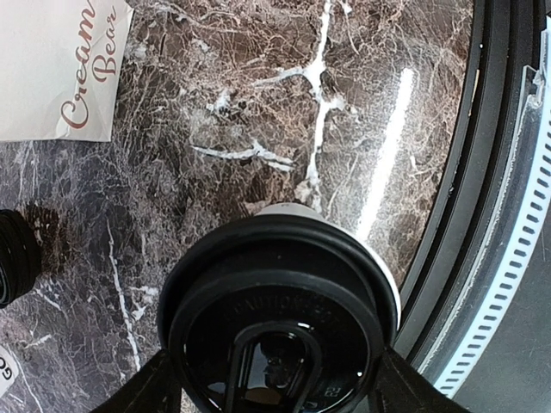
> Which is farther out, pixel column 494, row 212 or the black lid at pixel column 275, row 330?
pixel column 494, row 212
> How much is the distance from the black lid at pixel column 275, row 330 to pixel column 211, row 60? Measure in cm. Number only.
18.3
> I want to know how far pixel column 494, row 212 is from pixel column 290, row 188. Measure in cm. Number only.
16.9
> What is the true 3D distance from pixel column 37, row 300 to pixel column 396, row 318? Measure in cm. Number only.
34.6
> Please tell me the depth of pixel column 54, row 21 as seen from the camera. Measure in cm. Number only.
11.1
